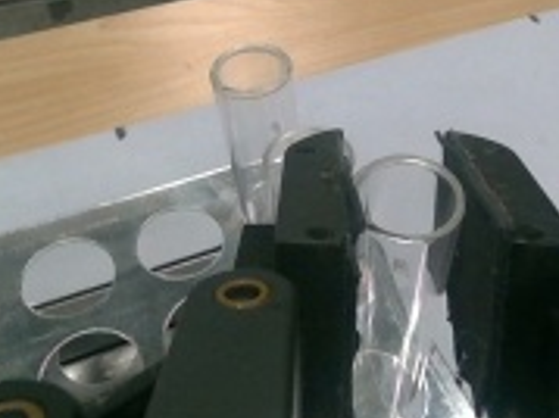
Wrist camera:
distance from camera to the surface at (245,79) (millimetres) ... 120
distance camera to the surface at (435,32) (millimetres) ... 343
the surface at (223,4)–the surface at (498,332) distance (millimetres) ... 309
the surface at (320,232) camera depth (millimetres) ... 85
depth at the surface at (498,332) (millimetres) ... 81
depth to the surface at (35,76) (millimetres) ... 325
